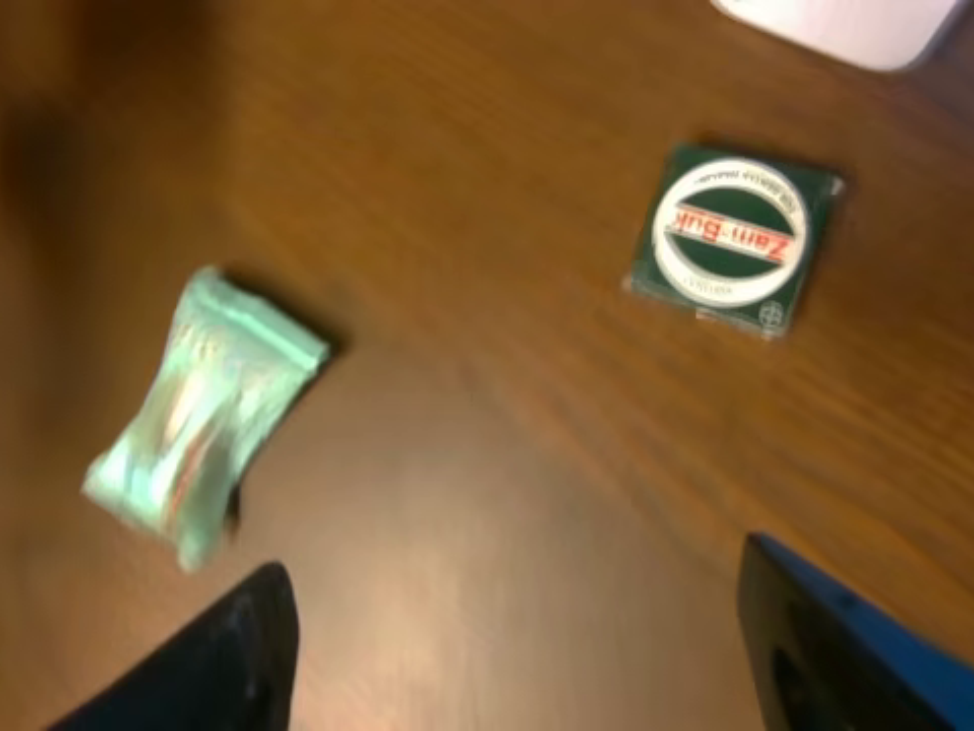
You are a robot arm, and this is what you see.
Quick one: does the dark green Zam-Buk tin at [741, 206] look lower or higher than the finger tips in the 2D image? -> Higher
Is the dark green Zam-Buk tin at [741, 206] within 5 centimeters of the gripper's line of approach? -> No
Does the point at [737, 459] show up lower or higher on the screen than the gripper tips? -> Higher
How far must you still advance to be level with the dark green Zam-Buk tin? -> Approx. 18.3 centimeters
